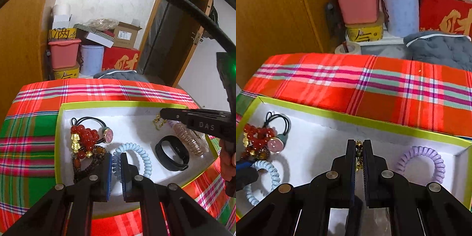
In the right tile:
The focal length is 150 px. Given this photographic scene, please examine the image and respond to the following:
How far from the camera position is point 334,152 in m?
0.163

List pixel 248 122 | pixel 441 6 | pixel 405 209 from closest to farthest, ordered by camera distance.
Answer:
pixel 405 209 < pixel 248 122 < pixel 441 6

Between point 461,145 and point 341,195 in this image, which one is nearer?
point 341,195

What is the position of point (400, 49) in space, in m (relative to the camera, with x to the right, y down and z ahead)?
(0.253, -0.370, 0.743)

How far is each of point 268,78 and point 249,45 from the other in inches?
21.52

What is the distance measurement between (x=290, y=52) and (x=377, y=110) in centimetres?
60.5

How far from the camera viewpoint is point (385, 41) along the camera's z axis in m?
0.727

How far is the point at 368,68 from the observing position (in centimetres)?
22.8

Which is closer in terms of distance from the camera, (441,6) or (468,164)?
(468,164)

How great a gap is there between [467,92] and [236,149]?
34.6cm

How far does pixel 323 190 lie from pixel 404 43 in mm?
805

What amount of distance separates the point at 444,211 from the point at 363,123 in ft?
0.364

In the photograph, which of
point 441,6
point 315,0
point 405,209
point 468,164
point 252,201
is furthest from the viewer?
point 441,6

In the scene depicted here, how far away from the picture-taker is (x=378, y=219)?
4.70 inches

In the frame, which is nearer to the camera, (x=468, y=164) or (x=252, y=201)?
(x=468, y=164)

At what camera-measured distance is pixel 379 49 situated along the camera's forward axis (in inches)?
29.97

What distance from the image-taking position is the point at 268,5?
0.400 metres

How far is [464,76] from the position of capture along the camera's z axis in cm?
18.8

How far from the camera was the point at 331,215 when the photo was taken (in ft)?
0.420

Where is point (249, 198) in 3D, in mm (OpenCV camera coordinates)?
(-125, 99, 132)

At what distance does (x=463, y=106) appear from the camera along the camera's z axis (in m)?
0.165

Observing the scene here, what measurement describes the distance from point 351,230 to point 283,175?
0.100 m

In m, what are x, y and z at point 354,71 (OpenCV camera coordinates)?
(0.000, -0.071, 0.228)
